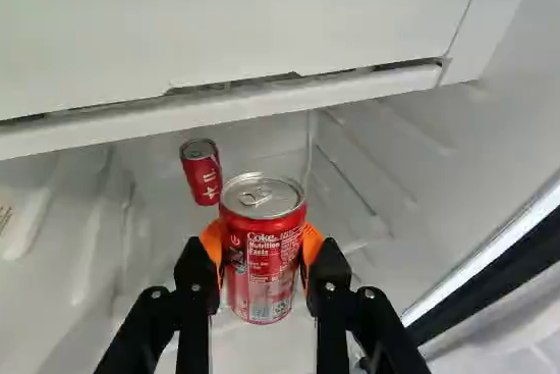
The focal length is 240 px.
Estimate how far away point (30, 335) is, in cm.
17.2
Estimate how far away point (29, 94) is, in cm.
11.5
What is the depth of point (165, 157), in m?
0.47
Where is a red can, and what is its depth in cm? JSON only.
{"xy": [261, 208], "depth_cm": 14.5}
